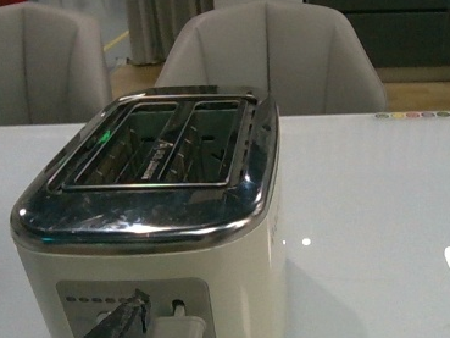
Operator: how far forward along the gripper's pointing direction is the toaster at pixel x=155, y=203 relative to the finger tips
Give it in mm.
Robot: 154
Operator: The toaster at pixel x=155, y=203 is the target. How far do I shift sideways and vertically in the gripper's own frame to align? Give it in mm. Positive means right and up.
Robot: -82, -72
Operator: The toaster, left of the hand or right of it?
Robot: left
